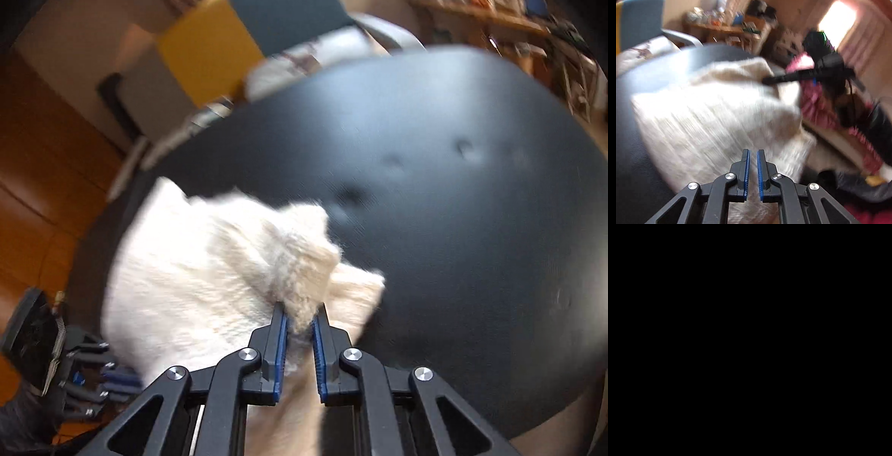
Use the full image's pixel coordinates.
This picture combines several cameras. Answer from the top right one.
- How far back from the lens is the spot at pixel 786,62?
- 234.7 centimetres
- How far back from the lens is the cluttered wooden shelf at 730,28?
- 105.6 centimetres
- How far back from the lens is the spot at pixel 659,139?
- 13.5 centimetres
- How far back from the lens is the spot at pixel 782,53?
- 230.5 centimetres
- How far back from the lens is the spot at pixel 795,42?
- 217.5 centimetres
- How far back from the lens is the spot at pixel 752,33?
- 146.5 centimetres
